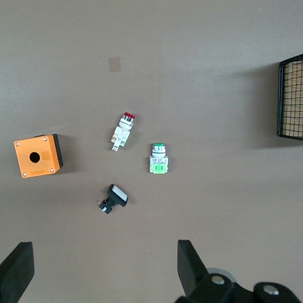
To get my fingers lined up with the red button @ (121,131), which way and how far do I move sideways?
9 mm to the right
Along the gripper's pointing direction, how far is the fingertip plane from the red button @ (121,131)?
~350 mm
